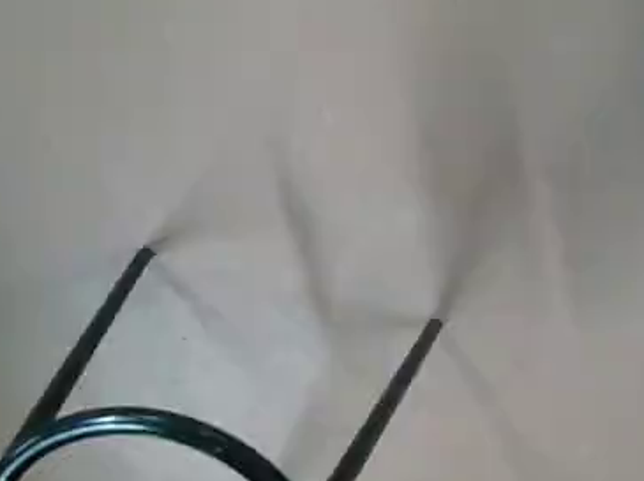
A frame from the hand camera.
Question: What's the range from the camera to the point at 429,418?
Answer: 26.1 centimetres

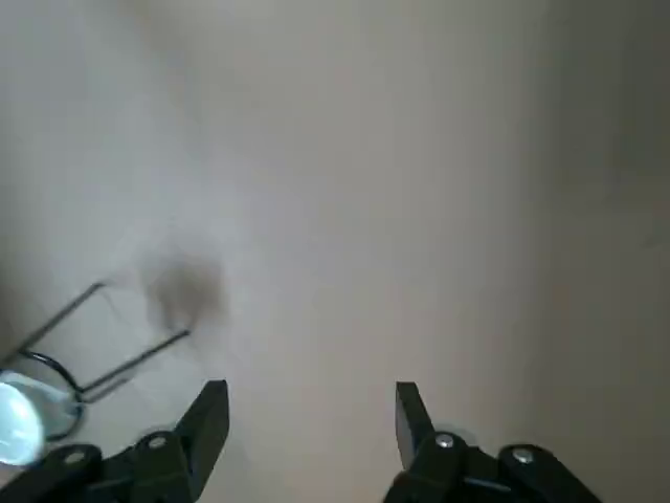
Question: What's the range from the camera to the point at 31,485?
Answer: 8.7 centimetres

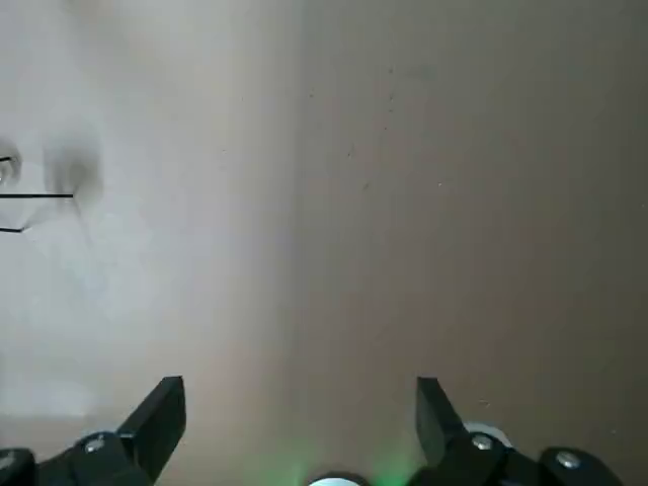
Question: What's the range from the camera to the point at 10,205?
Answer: 62.7 centimetres

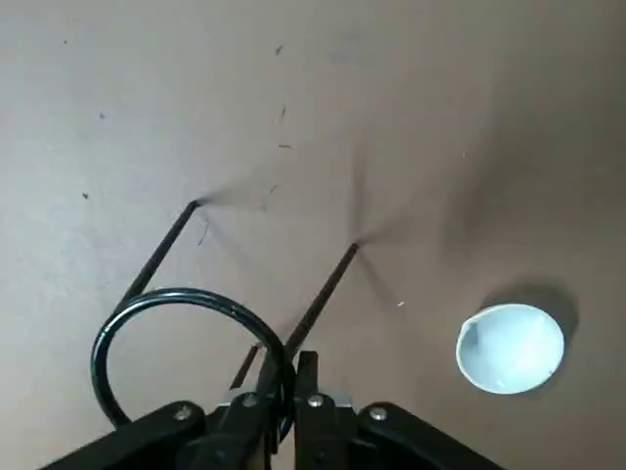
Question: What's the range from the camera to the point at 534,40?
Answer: 21.0 centimetres

